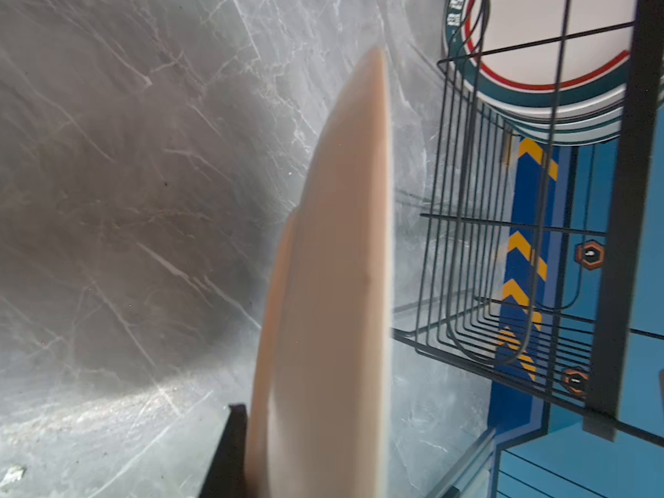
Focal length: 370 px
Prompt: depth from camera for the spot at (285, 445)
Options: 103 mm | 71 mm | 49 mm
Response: 71 mm

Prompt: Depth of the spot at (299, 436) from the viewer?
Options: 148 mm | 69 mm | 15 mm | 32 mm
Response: 69 mm

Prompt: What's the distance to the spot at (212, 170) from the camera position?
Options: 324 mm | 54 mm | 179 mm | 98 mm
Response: 179 mm

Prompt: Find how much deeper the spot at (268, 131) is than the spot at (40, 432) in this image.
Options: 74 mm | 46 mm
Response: 74 mm

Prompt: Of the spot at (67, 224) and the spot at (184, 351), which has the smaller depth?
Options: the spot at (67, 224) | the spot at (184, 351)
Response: the spot at (67, 224)

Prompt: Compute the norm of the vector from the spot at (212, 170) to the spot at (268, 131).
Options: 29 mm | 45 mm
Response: 45 mm

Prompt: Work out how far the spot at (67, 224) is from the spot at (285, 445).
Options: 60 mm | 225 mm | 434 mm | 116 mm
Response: 116 mm

